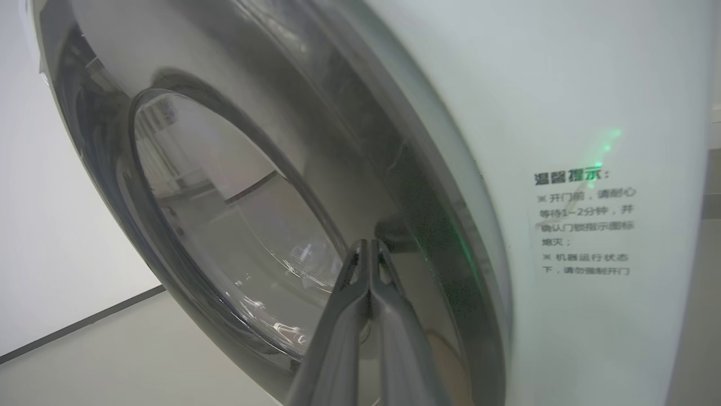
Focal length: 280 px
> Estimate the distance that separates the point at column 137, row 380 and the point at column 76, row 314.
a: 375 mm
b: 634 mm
b
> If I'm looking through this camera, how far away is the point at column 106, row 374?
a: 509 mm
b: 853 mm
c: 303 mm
b
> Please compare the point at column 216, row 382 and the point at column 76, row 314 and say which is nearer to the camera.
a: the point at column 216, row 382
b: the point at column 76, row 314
a
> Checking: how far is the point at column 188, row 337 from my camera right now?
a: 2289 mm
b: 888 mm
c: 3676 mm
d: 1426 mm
b
